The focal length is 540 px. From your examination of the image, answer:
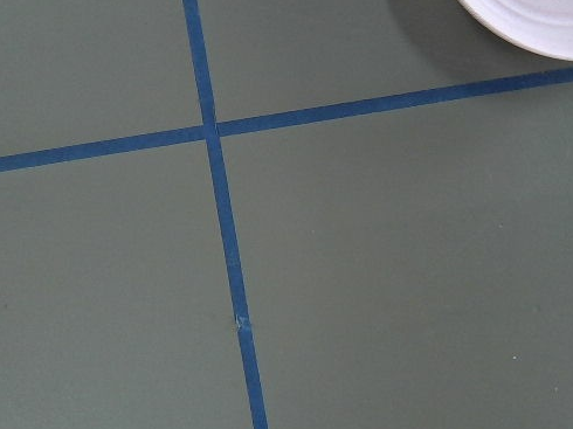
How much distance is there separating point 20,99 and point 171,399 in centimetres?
23.4

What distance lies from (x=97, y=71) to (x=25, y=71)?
5.0 cm

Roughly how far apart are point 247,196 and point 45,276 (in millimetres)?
152

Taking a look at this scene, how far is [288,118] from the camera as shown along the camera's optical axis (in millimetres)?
380

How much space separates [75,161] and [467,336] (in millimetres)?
303

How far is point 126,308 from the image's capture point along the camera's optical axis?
0.387 meters

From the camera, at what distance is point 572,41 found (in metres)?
0.357

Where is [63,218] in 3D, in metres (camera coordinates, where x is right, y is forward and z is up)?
(-0.155, 0.383, -0.002)

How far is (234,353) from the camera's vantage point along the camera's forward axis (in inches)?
15.36

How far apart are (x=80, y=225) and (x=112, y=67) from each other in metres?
0.112

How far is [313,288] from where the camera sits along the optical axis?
0.388 metres

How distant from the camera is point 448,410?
15.51 inches

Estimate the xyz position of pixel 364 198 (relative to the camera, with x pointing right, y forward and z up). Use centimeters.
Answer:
(5.5, 38.4, 1.2)

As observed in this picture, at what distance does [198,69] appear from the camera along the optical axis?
0.378 meters

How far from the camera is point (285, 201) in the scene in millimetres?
384

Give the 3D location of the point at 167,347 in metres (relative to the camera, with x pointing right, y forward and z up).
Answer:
(-0.084, 0.389, -0.095)

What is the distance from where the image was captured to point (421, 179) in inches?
15.10

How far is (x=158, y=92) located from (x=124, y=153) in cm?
4.8
